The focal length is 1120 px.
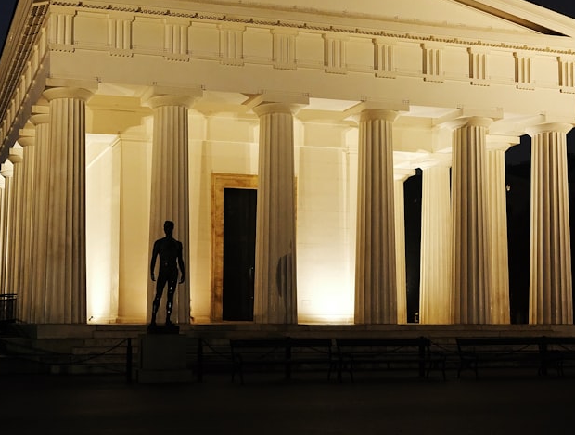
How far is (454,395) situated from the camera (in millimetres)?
19139

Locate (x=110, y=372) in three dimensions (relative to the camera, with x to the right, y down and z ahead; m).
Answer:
(-4.03, 3.53, 25.60)

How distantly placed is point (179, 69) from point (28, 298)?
8.16 meters

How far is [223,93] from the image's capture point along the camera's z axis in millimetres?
31162

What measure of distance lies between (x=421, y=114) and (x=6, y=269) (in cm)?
1721

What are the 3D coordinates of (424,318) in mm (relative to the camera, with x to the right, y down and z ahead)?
(4834, 3570, 39658)

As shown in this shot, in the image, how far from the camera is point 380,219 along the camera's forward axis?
3207cm

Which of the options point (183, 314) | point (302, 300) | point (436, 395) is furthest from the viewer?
point (302, 300)

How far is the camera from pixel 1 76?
127ft

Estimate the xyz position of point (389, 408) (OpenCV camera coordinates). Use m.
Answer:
(1.49, 2.81, 16.52)

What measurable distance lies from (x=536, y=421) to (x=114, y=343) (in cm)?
1508

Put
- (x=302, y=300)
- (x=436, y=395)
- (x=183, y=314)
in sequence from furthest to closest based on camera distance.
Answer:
1. (x=302, y=300)
2. (x=183, y=314)
3. (x=436, y=395)

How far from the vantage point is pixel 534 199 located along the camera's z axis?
116 feet

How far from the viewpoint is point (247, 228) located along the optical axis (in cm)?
3683

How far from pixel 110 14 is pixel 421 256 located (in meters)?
15.0

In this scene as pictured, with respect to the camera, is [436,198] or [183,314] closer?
[183,314]

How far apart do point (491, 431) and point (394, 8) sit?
70.4ft

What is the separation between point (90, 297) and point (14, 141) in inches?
231

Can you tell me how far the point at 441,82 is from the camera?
3339cm

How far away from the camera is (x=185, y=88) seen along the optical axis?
30472 millimetres

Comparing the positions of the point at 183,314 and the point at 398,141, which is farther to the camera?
the point at 398,141

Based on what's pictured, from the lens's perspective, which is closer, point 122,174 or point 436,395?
point 436,395

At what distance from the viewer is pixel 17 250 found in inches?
1469
